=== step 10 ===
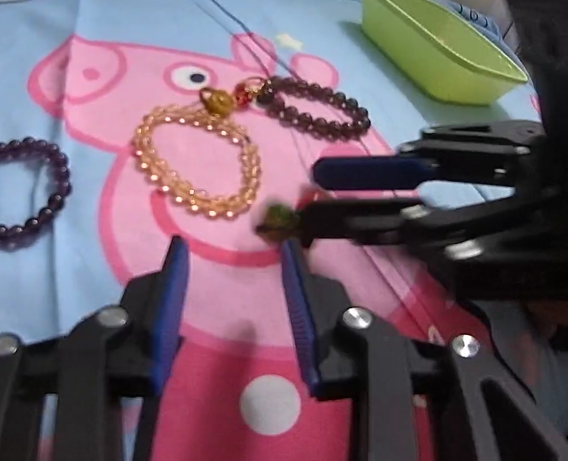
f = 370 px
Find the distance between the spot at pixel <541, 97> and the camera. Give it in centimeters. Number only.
13.6
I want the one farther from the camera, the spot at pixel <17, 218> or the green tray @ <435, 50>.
green tray @ <435, 50>
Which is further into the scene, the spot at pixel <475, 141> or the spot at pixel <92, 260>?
spot at pixel <475, 141>
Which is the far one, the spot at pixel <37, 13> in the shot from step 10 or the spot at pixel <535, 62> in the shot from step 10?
spot at pixel <37, 13> in the shot from step 10
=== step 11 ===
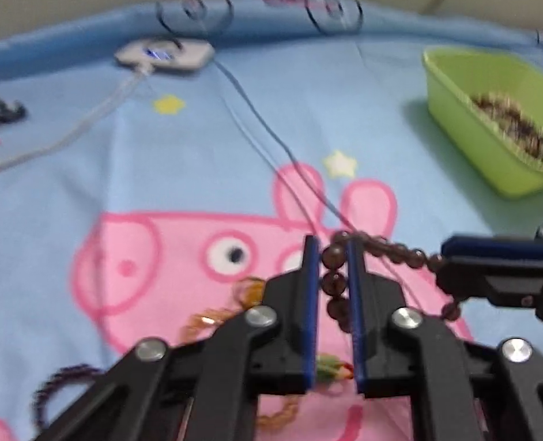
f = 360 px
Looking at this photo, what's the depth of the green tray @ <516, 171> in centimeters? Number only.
21.0
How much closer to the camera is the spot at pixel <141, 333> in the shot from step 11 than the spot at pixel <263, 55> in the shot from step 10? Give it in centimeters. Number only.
6.8
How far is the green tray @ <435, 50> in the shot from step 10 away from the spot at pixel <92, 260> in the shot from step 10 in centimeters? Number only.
28.8
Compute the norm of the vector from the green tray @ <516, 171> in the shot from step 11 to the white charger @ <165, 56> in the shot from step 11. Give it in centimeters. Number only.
33.1
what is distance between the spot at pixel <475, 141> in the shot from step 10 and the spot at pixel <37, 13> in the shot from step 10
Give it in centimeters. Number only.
30.4
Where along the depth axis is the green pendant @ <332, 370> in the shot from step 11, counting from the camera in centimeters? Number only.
16.4
